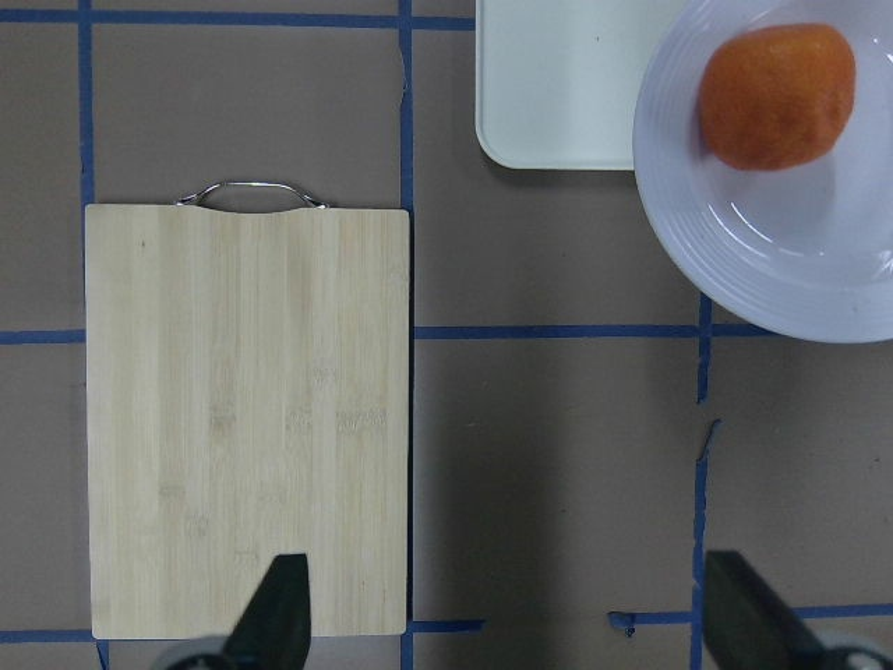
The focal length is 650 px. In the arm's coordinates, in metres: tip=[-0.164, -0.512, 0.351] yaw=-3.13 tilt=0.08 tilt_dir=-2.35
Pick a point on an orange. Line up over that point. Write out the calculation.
Orange: pixel (773, 73)
Spot straight below the gripper: (441, 387)
Error right in the image ≈ 0.166 m
Error up in the image ≈ 0.184 m
Image right, in the arm's axes = (cos(yaw), sin(yaw)) = (cos(-3.13), sin(-3.13)) = (-1.000, -0.012)
Image up, in the arm's axes = (-sin(yaw), cos(yaw)) = (0.012, -1.000)
Move = error right * image right + error up * image up = 0.166 * (-1.000, -0.012) + 0.184 * (0.012, -1.000) = (-0.164, -0.186) m
Goal = tip + move = (-0.164, -0.512) + (-0.164, -0.186) = (-0.328, -0.698) m
Length of the move = sqrt((-0.164)^2 + (-0.186)^2) = 0.248 m
Lined up before moving (within 0.02 m)? 0.248 >= 0.02, so no
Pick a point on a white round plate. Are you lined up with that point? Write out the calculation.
White round plate: pixel (789, 247)
Spot straight below the gripper: (441, 387)
Error right in the image ≈ 0.210 m
Error up in the image ≈ 0.099 m
Image right, in the arm's axes = (cos(yaw), sin(yaw)) = (cos(-3.13), sin(-3.13)) = (-1.000, -0.012)
Image up, in the arm's axes = (-sin(yaw), cos(yaw)) = (0.012, -1.000)
Move = error right * image right + error up * image up = 0.210 * (-1.000, -0.012) + 0.099 * (0.012, -1.000) = (-0.209, -0.102) m
Goal = tip + move = (-0.164, -0.512) + (-0.209, -0.102) = (-0.373, -0.614) m
Length of the move = sqrt((-0.209)^2 + (-0.102)^2) = 0.233 m
Lined up (within 0.02 m)? 0.233 >= 0.02, so no
